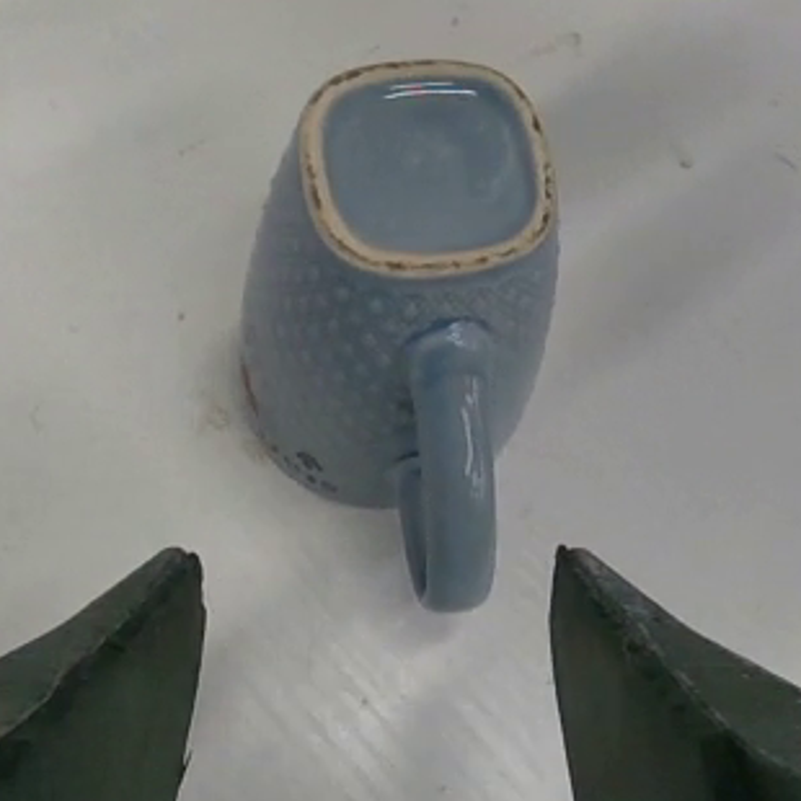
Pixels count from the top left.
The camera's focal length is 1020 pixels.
* **the light blue mug grip opening:** 0.058 meters.
